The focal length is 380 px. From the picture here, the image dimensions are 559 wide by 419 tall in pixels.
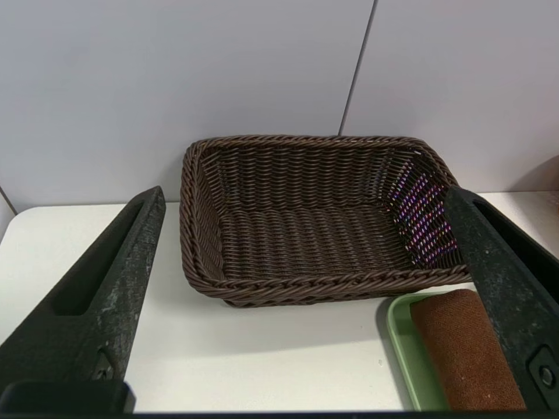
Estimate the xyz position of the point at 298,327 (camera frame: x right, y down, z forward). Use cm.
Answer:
(2.0, 12.6, 40.1)

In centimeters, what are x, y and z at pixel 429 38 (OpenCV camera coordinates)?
(15.1, -17.2, 37.7)

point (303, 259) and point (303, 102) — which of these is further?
point (303, 259)

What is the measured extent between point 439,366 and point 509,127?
1.051 ft

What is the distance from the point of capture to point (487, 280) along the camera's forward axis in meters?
0.097

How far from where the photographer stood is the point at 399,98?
0.428 metres

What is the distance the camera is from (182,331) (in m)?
0.385

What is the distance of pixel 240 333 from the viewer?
0.390m

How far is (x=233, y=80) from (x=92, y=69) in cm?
13.4

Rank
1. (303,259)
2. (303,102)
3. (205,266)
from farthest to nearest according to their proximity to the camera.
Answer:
(303,259)
(303,102)
(205,266)

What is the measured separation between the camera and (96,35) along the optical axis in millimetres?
329

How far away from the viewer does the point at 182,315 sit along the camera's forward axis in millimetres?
396

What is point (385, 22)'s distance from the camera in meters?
0.358

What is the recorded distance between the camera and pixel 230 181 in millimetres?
460

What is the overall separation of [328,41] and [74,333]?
1.184 feet

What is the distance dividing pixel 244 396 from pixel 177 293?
131 mm

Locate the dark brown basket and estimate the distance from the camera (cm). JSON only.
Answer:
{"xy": [304, 215], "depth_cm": 49.4}

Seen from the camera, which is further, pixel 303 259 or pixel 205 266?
pixel 303 259
